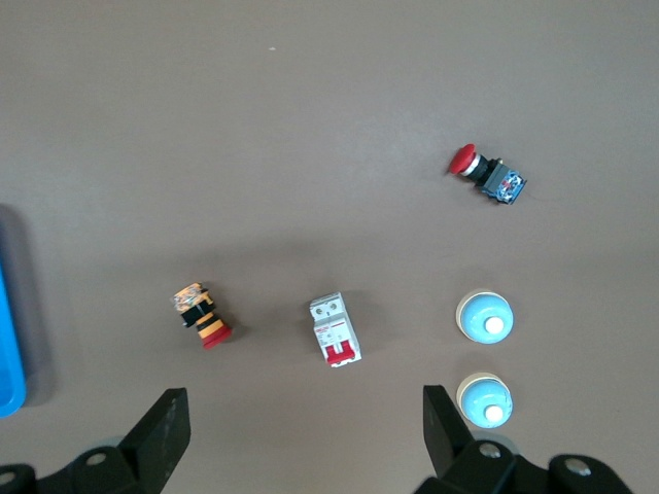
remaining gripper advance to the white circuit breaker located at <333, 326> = 26 cm.
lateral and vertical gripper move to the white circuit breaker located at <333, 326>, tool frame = Right 1 cm / down 6 cm.
